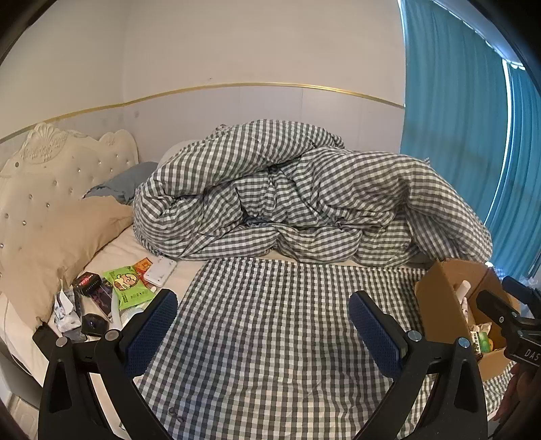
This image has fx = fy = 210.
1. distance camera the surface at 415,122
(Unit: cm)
106.8 cm
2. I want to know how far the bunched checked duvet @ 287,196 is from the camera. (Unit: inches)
22.9 in
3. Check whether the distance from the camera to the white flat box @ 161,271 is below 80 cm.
yes
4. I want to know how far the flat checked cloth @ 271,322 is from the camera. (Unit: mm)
438 mm
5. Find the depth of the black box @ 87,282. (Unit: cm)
42.6 cm
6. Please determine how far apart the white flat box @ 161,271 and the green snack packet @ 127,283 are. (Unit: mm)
115 mm
